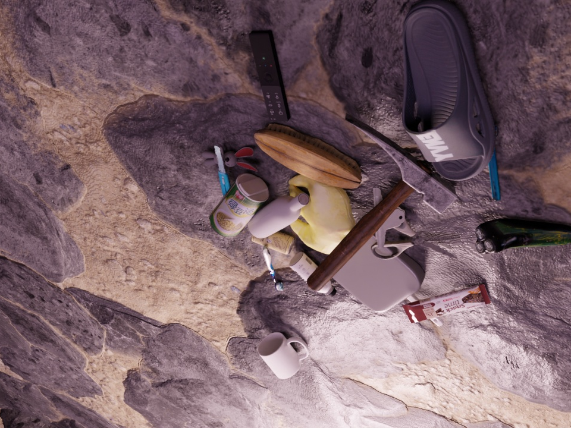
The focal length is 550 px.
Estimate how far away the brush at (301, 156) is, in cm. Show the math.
Edge pixels: (254, 133), (362, 181)
Actual size parallel to the image plane ≈ 19.7 cm
Size in pixels = √((362 − 254)² + (181 − 133)²) = 118 px
Distance = focal length × actual size / size in pixels = 550 × 19.7 / 118 = 91.8 cm
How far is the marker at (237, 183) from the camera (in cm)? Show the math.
Edge pixels: (239, 176), (242, 228)
Actual size parallel to the image plane ≈ 10.5 cm
Size in pixels = √((242 − 239)² + (228 − 176)²) = 52 px
Distance = focal length × actual size / size in pixels = 550 × 10.5 / 52 = 111.1 cm
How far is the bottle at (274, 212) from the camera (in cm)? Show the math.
Edge pixels: (250, 233), (308, 195)
Actual size parallel to the image plane ≈ 12.5 cm
Size in pixels = √((308 − 250)² + (233 − 195)²) = 69 px
Distance = focal length × actual size / size in pixels = 550 × 12.5 / 69 = 99.6 cm
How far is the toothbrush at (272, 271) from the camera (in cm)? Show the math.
Edge pixels: (263, 247), (281, 290)
Actual size parallel to the image plane ≈ 9.9 cm
Size in pixels = √((281 − 263)² + (290 − 247)²) = 47 px
Distance = focal length × actual size / size in pixels = 550 × 9.9 / 47 = 115.9 cm
